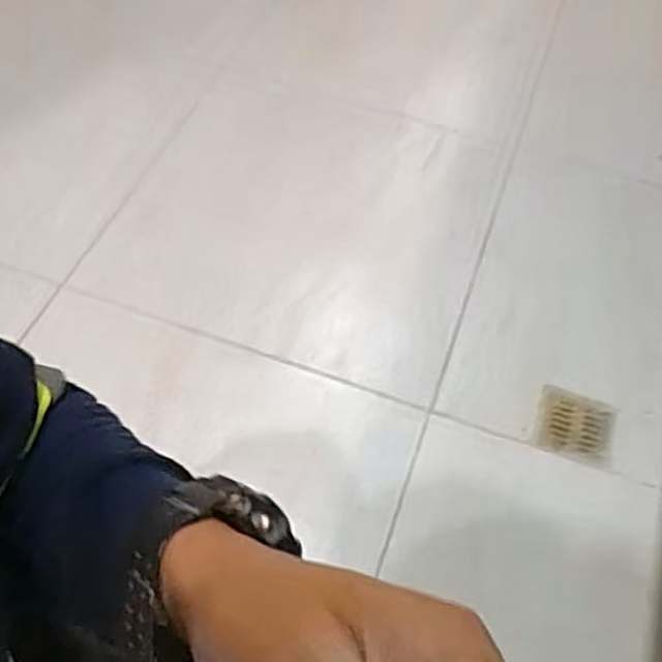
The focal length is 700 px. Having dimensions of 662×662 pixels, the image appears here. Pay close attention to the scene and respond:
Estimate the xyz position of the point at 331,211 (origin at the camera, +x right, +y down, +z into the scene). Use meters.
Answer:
(0.001, -0.221, 1.297)

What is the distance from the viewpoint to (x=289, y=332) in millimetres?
1077

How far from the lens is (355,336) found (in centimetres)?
107.9

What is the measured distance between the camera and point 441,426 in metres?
1.025

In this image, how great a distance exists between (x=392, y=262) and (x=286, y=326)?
0.882 feet

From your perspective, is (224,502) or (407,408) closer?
(224,502)

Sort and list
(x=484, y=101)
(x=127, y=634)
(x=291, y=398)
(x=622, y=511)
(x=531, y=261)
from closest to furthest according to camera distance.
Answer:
(x=127, y=634) → (x=622, y=511) → (x=291, y=398) → (x=531, y=261) → (x=484, y=101)

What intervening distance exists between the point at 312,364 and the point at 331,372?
3.2 cm

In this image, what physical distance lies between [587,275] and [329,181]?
1.583 feet

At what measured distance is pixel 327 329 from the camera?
3.582 ft

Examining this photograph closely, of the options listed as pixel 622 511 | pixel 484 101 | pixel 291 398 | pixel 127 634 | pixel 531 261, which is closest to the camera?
pixel 127 634

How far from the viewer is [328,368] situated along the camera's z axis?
1.052 m

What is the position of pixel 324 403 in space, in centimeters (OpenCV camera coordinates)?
(-1.0, 11.0, 105.5)

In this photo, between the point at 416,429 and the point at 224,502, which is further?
the point at 416,429

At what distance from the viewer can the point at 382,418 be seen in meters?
1.036

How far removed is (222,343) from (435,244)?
43.0 centimetres

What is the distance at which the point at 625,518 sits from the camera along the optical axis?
3.114 ft

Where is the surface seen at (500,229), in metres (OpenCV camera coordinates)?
(0.293, -0.177, 1.218)

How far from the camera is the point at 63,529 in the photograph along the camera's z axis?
0.322 metres

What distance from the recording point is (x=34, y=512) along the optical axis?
322 millimetres

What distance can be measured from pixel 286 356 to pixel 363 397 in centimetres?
13.3

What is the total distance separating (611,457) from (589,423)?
2.30 inches
